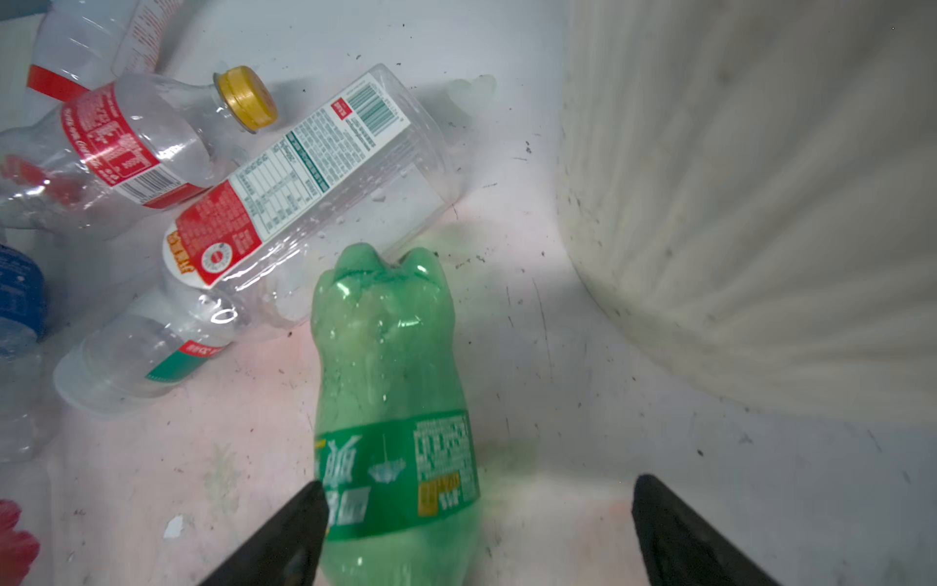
[request] Which vertical direction in the image is the red-and-white label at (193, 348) from the green bottle? Answer up or down.
[reply] Up.
[request] Keeping the red-and-white label where it is, which way must the green bottle be moved to reach it, right or left?
[reply] Left.
[request] If the robot picked up the green bottle and set it down at the red-and-white label, would the object move farther from the camera or closer to the camera?
[reply] Farther.
